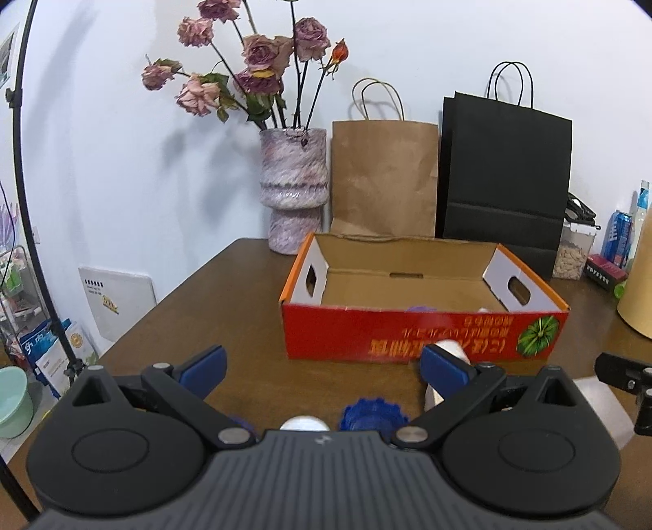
Of pixel column 125, row 346 and pixel column 218, row 109, the more distant from the viewpoint is pixel column 218, row 109.
From the camera, pixel column 89, row 236 is more distant than pixel column 493, row 384 by 30 inches.
In this photo, of pixel column 110, row 199 and pixel column 276, row 368, the more distant one is pixel column 110, row 199.
Pixel column 137, row 216 is at a depth of 30 inches.
The vector from pixel column 125, row 346 to pixel column 218, row 109 has a length of 16 inches.
The real-world distance between pixel column 276, row 368 and pixel column 493, row 384 is approximately 10 inches.
